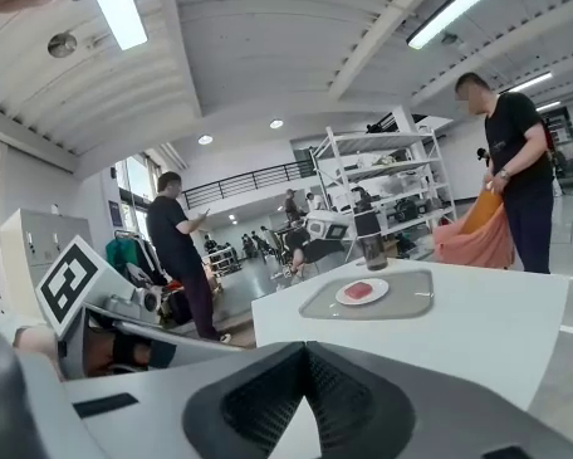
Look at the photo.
What distance is pixel x=390, y=230 from the camera at? Tell me briefly.
It's 2.10 metres away.

Going by depth from the camera, is pixel x=290, y=115 the nearer one relative to the plate at x=362, y=292?
nope

Depth to pixel x=360, y=405, please. Tell me briefly.
About 0.05 metres.

Taking pixel x=377, y=298 as the closer one, how much farther is pixel x=156, y=141? Tell me briefly.
1.67 metres more distance.

